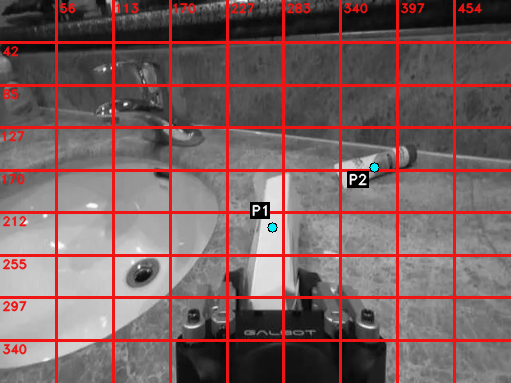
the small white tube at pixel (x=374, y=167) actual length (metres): 0.12
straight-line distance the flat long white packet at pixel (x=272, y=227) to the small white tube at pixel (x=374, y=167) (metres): 0.19
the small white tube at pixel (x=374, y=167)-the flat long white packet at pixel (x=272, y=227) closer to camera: flat long white packet
